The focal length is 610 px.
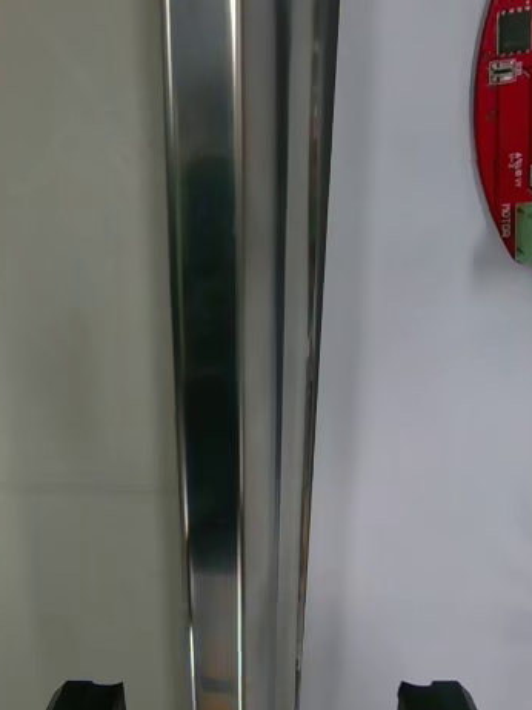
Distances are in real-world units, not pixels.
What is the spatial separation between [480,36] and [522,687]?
5.77 inches

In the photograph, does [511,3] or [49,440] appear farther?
[49,440]

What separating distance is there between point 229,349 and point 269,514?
3.7cm

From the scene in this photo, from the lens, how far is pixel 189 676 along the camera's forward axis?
0.375ft

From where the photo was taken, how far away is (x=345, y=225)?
0.118 metres

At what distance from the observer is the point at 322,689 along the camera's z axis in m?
0.148

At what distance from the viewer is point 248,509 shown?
0.104 meters

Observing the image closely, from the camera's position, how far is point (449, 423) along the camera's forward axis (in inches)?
5.05

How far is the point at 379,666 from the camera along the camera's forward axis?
0.146 meters

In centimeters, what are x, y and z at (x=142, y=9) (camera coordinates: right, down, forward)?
(-2.2, -6.0, 11.1)

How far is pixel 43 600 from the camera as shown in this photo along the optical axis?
0.146 metres

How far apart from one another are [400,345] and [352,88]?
0.048m

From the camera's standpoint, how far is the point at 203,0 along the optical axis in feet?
0.279

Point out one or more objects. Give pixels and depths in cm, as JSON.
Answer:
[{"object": "light worktop", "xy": [31, 297], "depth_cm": 12.6}]

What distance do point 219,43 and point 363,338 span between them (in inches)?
2.38

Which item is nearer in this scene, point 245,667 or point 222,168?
point 222,168

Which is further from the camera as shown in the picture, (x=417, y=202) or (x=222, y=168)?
(x=417, y=202)

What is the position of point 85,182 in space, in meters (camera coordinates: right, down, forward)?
(-0.035, -0.033, 0.119)
